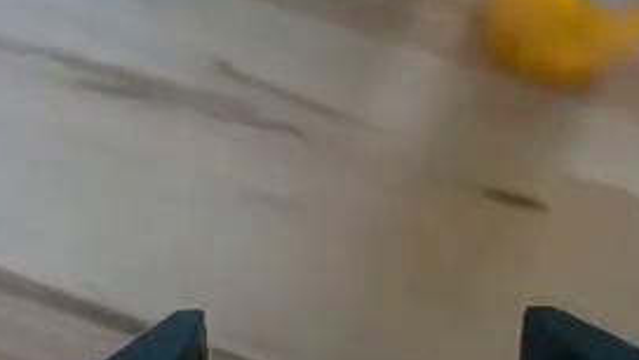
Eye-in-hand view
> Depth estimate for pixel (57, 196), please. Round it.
I'd say 13 centimeters.
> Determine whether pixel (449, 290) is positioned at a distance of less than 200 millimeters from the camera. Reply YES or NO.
YES
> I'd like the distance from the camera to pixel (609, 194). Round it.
Pixel (609, 194) sits about 12 centimeters away.
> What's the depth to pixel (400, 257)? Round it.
Depth: 12 centimeters.
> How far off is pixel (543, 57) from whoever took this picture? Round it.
11 centimeters or so.
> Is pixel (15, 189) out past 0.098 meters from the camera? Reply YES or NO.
YES
